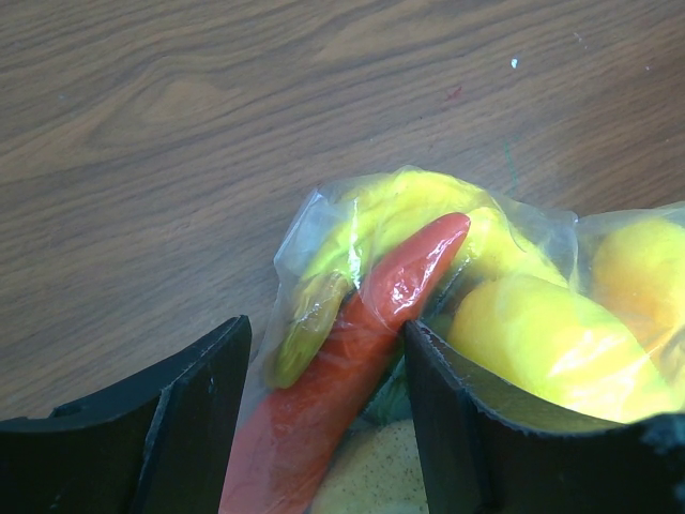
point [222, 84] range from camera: 23.8cm
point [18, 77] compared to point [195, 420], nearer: point [195, 420]
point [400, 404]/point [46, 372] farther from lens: point [46, 372]
